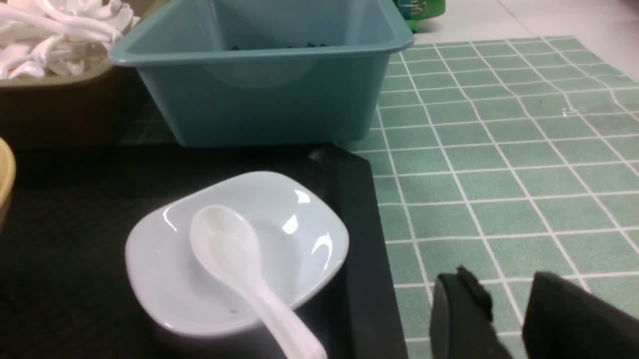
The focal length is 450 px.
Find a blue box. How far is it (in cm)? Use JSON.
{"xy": [259, 104], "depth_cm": 36.8}
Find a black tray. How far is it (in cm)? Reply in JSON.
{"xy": [359, 224], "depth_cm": 29.9}
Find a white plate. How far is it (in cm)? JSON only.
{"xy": [169, 279], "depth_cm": 28.2}
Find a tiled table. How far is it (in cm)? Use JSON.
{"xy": [498, 164], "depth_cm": 40.2}
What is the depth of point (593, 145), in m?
0.419
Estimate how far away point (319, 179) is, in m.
0.385
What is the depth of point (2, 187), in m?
0.248
